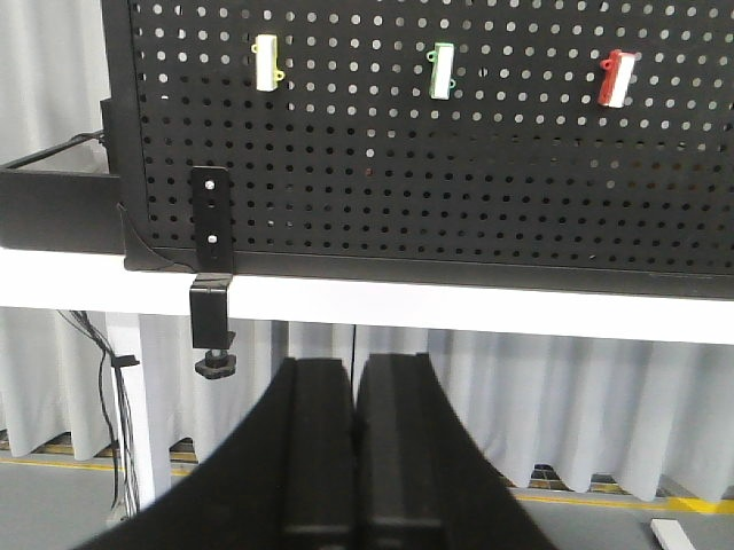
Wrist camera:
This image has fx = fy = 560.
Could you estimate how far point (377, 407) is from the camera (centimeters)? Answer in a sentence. Along the camera's viewing axis, point (377, 407) is 9.7cm out.
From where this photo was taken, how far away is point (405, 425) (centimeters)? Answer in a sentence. In camera coordinates, point (405, 425) has a depth of 9.1cm.
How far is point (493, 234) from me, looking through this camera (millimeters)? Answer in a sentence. From the lens, point (493, 234) is about 463mm away.
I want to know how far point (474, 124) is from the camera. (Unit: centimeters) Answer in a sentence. Looking through the camera, point (474, 124) is about 43.1cm away.
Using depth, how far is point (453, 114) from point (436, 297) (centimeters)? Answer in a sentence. The straight-line distance between point (453, 114) and point (436, 297) is 15.0cm.
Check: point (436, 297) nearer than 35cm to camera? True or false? False.
